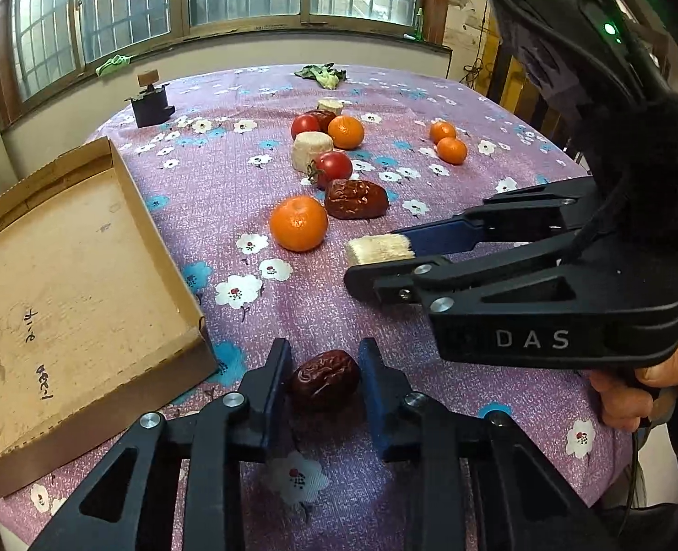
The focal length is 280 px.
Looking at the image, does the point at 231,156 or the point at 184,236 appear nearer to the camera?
the point at 184,236

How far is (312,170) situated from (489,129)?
38.0 centimetres

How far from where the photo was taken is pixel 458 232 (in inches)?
5.50

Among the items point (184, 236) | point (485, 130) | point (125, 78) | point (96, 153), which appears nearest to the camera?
point (184, 236)

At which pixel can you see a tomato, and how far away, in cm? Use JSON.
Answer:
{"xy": [332, 169], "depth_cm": 19.8}

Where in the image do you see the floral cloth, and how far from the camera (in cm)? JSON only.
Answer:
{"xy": [429, 87], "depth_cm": 55.2}

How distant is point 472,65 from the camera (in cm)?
114.1

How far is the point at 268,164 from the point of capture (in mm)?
235

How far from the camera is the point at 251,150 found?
0.254 m

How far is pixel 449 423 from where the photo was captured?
67mm

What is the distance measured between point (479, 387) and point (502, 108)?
73.6cm

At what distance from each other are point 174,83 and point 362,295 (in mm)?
756

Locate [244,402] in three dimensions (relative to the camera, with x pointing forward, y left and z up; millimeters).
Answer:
(75, 28, -38)

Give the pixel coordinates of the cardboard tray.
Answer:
(77, 293)

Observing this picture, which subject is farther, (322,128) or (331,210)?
(322,128)

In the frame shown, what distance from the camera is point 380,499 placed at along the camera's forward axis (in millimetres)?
83

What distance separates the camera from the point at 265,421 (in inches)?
2.85

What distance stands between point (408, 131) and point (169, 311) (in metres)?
0.319

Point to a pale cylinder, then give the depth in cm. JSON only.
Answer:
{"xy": [378, 248], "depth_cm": 14.2}

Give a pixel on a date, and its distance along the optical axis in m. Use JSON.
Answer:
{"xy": [324, 380], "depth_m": 0.103}

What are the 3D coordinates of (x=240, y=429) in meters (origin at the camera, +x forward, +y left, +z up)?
(0.069, 0.028, -0.045)

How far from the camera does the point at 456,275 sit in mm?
86
